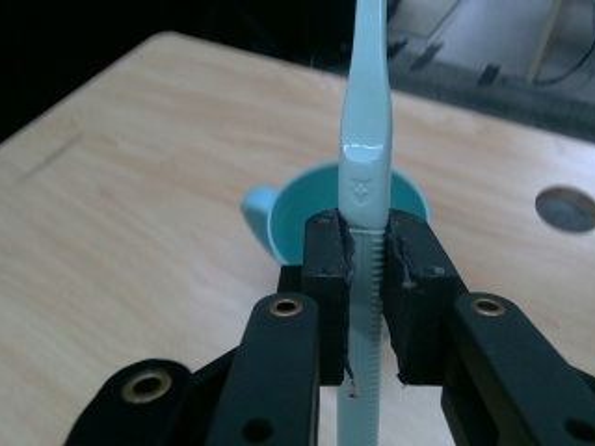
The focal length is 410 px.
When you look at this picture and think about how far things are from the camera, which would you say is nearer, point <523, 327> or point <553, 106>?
Should be point <523, 327>.

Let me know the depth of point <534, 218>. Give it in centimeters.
Estimated at 30.6 cm.

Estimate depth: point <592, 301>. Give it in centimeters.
Point <592, 301> sits about 26.0 cm away.

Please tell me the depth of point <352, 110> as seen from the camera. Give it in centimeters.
Around 9.0 cm.

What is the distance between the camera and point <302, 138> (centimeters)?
40.4 cm from the camera.

